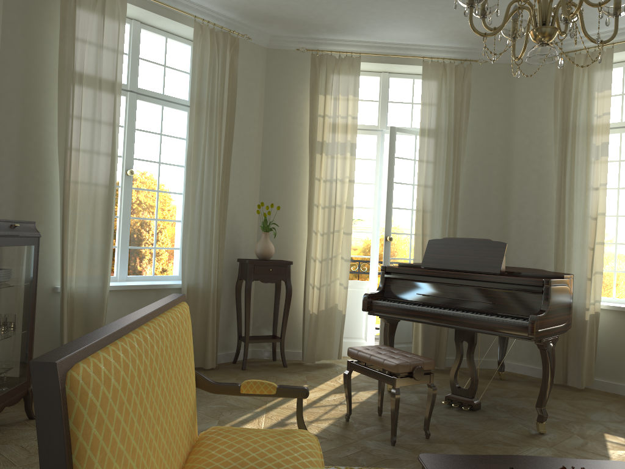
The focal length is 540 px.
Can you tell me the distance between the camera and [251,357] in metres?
6.05

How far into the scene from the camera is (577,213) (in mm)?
5517

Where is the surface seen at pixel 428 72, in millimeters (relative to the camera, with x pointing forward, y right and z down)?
(5992, 1280, -1787)

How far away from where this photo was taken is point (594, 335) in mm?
5320

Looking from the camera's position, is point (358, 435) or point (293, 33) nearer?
point (358, 435)

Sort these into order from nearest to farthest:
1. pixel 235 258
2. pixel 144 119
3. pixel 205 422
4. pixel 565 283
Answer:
1. pixel 205 422
2. pixel 565 283
3. pixel 144 119
4. pixel 235 258

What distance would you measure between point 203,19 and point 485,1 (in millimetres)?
3573

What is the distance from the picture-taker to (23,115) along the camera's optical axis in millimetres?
4269

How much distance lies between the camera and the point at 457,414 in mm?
4401

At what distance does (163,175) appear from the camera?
5550 millimetres

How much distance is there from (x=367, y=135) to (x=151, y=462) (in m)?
5.39

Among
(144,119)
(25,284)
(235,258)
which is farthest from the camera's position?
(235,258)

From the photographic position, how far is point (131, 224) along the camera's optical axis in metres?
5.31

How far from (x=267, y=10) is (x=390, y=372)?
12.1 feet

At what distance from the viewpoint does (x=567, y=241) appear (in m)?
5.55

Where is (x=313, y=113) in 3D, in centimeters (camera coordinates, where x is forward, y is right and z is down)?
(594, 1, -132)

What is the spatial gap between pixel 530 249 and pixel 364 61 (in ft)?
9.19

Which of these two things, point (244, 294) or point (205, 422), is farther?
point (244, 294)

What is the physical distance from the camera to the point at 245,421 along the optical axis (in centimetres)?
398

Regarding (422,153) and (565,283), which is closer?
(565,283)

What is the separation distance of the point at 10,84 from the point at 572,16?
13.1 ft

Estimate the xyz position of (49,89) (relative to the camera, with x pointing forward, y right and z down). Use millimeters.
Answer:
(4402, -2142, -1179)

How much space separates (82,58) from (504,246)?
12.3 feet
